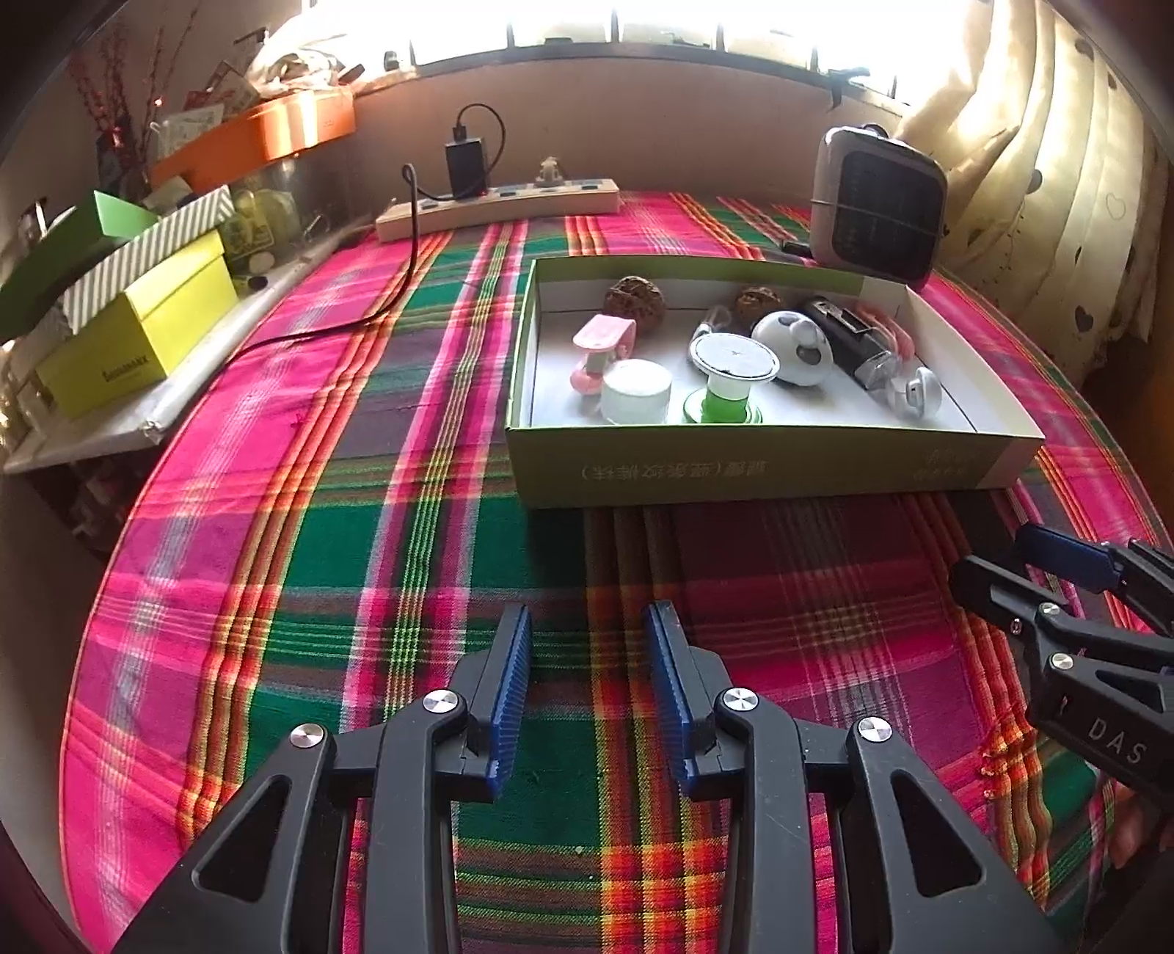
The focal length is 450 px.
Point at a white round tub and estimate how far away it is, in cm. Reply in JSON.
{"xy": [635, 391], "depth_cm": 16.2}
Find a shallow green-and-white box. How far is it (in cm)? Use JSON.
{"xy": [764, 463], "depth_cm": 13.6}
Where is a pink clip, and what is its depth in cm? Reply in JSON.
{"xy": [602, 342], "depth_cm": 17.3}
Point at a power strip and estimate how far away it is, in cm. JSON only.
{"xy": [500, 206], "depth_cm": 37.6}
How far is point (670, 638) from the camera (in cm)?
10.0
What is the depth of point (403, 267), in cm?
31.9
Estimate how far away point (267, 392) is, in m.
0.215
